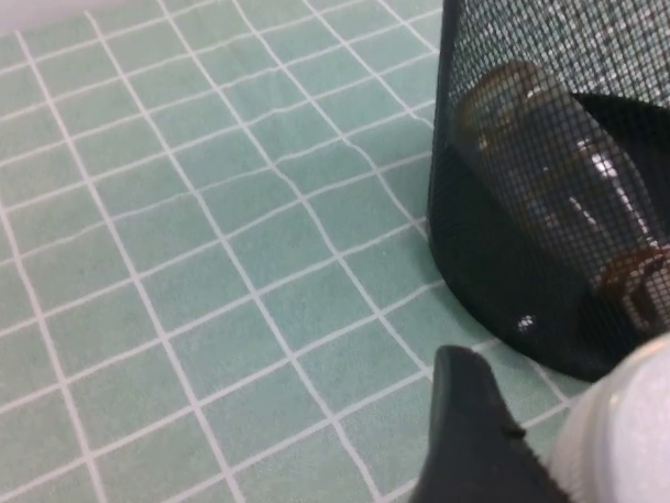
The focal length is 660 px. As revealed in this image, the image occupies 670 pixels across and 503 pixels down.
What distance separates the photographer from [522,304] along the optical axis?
30.2cm

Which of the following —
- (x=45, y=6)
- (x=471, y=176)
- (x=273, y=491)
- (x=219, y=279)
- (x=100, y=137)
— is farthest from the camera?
(x=45, y=6)

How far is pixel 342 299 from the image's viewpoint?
1.080 ft

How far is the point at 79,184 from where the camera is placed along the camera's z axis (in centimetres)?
38.2

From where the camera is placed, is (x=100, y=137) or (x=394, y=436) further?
(x=100, y=137)

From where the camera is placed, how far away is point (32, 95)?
431 millimetres

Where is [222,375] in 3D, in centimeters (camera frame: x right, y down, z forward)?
(-5.2, 5.7, 30.6)

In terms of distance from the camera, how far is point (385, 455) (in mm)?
279

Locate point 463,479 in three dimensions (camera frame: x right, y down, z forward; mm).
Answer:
(13, 23, 68)

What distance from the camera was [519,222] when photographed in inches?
11.45

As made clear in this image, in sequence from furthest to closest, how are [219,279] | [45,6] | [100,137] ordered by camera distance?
[45,6], [100,137], [219,279]

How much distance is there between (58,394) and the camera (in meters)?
0.303

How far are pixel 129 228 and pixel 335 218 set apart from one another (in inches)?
4.40

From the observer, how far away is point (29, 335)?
1.058 feet

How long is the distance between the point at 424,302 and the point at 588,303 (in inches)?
3.00

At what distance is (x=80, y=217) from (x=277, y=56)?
0.567 ft

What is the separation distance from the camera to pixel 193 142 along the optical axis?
0.402m

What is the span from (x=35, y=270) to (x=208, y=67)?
0.180m

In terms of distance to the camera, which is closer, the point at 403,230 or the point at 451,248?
the point at 451,248

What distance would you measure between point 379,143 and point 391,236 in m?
0.071

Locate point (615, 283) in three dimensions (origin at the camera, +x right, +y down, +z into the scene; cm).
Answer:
(11.7, 1.3, 27.9)

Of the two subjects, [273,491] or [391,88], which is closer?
[273,491]

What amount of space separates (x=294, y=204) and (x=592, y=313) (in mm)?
165
